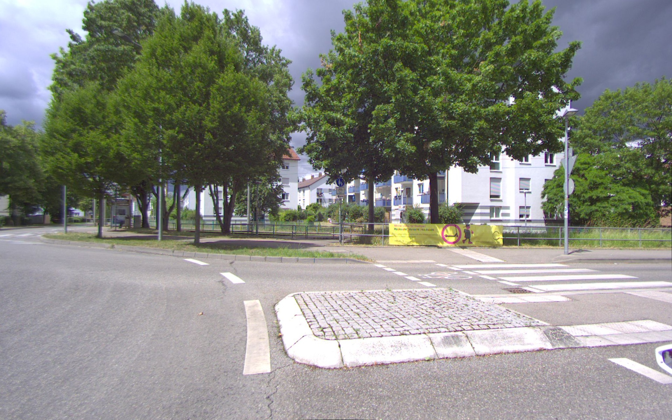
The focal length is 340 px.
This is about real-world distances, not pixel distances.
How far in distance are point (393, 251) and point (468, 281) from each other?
4.94m

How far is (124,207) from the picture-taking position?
1285 inches

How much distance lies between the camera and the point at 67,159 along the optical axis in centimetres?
1438

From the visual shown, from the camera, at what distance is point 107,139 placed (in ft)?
49.3

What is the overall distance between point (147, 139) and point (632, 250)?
1858cm

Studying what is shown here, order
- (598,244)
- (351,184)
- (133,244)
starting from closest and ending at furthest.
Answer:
(133,244) < (598,244) < (351,184)

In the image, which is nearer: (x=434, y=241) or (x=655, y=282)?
(x=655, y=282)

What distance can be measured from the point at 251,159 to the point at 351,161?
476 centimetres

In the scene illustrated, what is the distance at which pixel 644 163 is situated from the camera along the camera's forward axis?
30.4m

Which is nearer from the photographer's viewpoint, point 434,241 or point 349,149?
point 434,241

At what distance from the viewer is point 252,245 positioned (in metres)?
13.7

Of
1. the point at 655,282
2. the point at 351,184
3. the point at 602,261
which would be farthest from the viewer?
the point at 351,184

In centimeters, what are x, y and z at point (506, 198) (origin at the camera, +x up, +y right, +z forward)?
(138, 1687, 3468)

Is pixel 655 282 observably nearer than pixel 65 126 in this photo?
Yes

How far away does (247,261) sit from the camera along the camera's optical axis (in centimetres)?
1037

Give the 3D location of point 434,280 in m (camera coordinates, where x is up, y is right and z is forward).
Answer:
(-1.52, 2.21, 7.96)

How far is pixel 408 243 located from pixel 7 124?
6770cm

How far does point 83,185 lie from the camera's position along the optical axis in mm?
15139

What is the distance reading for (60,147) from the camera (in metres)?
14.4

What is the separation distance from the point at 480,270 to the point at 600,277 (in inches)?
109

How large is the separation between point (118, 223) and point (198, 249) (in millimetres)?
21699

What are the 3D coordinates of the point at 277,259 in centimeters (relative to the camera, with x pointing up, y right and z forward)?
(-140, -188, 1064)

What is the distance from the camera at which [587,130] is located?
33.1 metres
